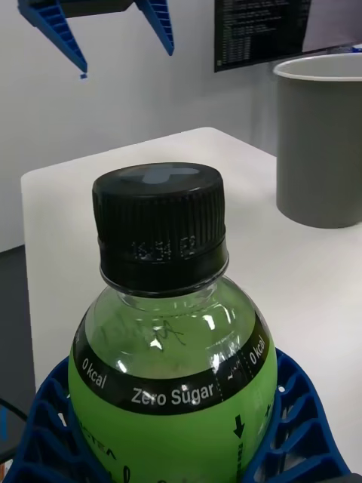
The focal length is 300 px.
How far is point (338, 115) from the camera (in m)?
0.37
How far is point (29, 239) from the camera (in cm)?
53.6
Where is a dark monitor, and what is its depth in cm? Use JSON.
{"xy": [239, 32], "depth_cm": 135.7}
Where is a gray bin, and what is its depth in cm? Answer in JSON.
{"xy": [320, 113], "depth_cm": 38.2}
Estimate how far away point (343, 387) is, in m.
0.29
